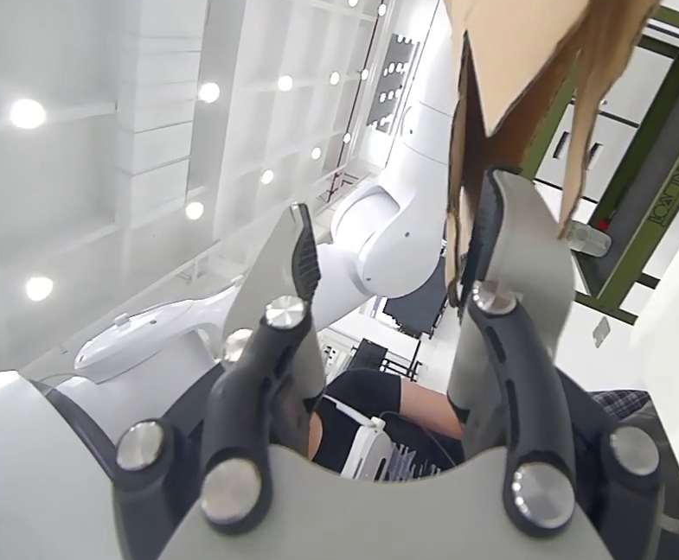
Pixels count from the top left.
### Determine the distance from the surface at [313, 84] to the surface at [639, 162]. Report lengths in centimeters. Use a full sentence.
The segment joining the surface at [313, 84] and the surface at [639, 162] has a length of 564cm.

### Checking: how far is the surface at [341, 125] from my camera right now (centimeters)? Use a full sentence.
Relative to the camera, the surface at [341, 125] sits at a depth of 671cm.

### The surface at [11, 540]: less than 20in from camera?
Yes

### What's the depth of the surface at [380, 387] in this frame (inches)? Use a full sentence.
The surface at [380, 387] appears at a camera distance of 35in.

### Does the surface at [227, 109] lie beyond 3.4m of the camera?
Yes

